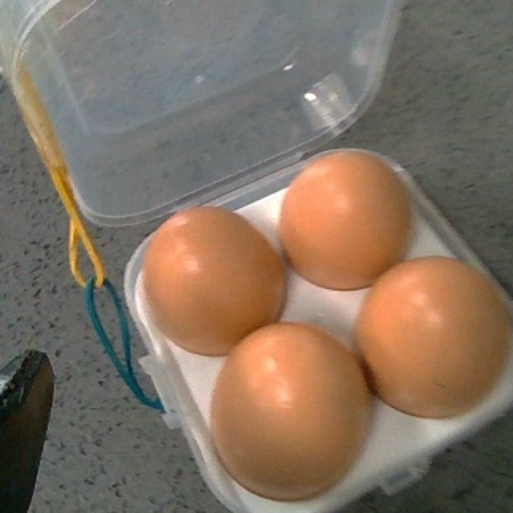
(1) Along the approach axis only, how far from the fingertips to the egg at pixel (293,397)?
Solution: 3.4 centimetres
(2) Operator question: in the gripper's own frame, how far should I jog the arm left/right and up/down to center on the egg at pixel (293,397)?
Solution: right: 0.3 centimetres, then down: 4.0 centimetres
